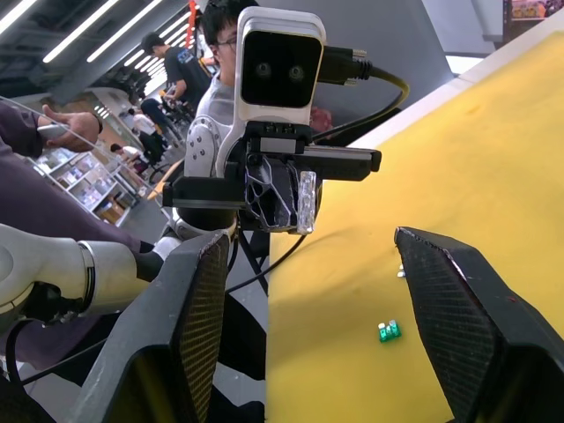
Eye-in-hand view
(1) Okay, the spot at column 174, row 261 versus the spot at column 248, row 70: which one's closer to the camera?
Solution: the spot at column 174, row 261
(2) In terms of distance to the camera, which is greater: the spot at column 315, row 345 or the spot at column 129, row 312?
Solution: the spot at column 315, row 345
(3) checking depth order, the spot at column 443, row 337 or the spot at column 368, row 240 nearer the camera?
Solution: the spot at column 443, row 337
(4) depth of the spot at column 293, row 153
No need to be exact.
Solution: 18 centimetres
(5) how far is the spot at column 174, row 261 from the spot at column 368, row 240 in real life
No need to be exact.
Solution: 34 centimetres
